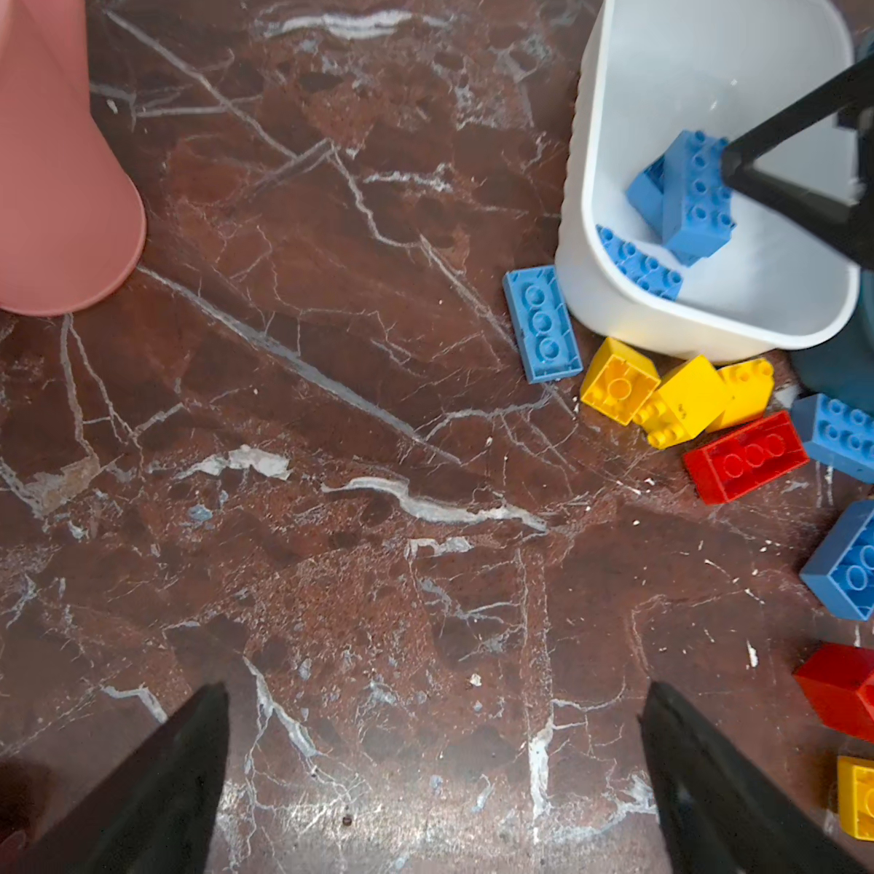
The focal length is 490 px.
Q: Answer true or false: the yellow block at 619,384 is to the right of the blue brick at 852,569.
A: false
Q: Shove the blue brick at 852,569 away from the yellow block at 619,384: does it go right or left in this picture?
A: right
Q: When handing tools across in bottom-to-top image order, which of the blue brick at 852,569 or the yellow block at 619,384 passes over last?
A: the yellow block
